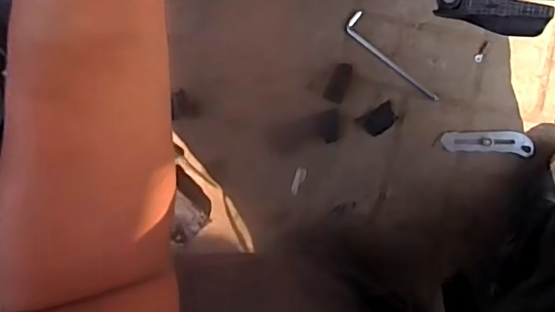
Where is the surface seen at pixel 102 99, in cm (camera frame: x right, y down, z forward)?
(-6.8, -2.4, 22.4)

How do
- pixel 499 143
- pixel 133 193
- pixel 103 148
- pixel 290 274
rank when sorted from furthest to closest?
1. pixel 290 274
2. pixel 499 143
3. pixel 133 193
4. pixel 103 148

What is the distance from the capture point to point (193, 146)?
81.1 centimetres

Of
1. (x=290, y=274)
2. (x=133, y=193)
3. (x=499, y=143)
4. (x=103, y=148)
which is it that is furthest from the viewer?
(x=290, y=274)

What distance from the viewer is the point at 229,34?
763mm

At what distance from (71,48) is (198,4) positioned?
0.587 metres

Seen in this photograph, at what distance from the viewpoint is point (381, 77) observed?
0.732 m

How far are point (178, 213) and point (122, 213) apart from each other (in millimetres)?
519

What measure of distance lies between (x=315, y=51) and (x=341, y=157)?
15.8cm

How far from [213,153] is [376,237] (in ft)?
0.891

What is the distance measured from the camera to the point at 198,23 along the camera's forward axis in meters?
0.770

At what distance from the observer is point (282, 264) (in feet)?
2.555

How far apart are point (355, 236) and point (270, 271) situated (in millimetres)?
133

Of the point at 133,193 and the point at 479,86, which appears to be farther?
the point at 479,86

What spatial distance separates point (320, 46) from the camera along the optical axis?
2.408 feet

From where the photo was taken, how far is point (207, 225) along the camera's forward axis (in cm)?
80.4

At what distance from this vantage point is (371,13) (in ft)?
2.357

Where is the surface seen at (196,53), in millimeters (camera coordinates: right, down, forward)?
(-115, -153, 783)

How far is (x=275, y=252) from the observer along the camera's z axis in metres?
0.782

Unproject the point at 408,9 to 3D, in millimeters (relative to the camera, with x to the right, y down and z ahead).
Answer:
(189, -212, 707)

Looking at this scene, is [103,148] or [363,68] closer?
[103,148]

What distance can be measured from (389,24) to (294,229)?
0.330 meters
